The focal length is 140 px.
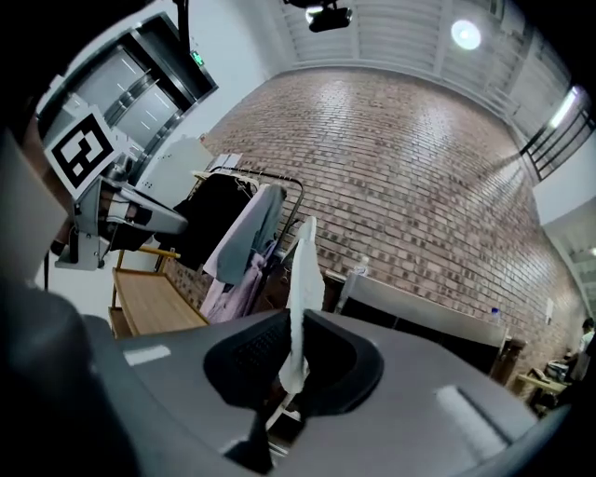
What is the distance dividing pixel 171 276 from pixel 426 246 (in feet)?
7.740

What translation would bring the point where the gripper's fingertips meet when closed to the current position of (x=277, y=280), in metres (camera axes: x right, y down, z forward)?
(-0.076, 0.122, 0.418)

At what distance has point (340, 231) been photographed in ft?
3.096

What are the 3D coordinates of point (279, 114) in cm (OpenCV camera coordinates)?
(-28.0, -173.2, 162.3)

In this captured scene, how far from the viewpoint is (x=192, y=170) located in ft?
4.814

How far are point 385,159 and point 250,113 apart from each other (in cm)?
229.9

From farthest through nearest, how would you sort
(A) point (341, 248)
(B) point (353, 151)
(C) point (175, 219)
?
1. (B) point (353, 151)
2. (A) point (341, 248)
3. (C) point (175, 219)

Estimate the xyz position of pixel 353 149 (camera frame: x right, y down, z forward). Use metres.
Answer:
(0.497, -0.795, 1.131)

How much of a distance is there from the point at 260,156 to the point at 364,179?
109.6cm

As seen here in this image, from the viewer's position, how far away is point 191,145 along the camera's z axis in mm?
1322

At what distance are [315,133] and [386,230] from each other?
122.1cm

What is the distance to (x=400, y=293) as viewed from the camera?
34.8cm

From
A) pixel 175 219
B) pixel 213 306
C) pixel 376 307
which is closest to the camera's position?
pixel 175 219

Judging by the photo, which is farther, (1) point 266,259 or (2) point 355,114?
(2) point 355,114

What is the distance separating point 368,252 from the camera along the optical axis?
858 millimetres

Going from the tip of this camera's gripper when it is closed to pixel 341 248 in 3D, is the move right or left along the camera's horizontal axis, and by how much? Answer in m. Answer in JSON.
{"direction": "right", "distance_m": 0.285}

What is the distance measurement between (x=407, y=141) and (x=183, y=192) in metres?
2.651

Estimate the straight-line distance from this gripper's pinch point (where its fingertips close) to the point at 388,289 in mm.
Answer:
390

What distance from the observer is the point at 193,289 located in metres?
1.102

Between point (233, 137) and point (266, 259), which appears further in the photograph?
point (233, 137)

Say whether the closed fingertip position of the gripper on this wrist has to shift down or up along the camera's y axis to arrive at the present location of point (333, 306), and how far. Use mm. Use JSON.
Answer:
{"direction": "down", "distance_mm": 184}

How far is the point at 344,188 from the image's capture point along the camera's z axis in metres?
1.034

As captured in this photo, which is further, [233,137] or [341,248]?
[233,137]

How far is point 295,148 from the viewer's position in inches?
50.99

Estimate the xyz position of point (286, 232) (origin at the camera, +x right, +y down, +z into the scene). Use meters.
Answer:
(-0.074, -0.019, 0.791)

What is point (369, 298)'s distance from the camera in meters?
0.375

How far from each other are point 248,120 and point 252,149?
90.8 cm
